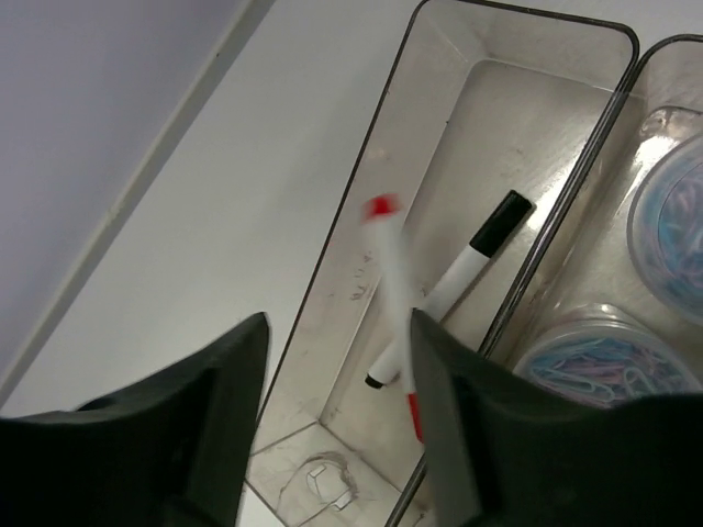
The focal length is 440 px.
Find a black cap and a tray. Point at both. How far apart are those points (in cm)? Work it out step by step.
Black cap: at (509, 214), depth ≈ 19.3 cm
Tray: at (497, 101), depth ≈ 20.1 cm
Difference across the image ≈ 5.4 cm
Depth difference = 20.1 - 19.3 = 0.8 cm
Straight-line distance = sqrt(difference across the image^2 + depth difference^2) = sqrt(5.4^2 + 0.8^2) = 5.5 cm
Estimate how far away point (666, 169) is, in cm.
12.7
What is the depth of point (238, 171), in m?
0.29
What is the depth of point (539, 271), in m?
0.19
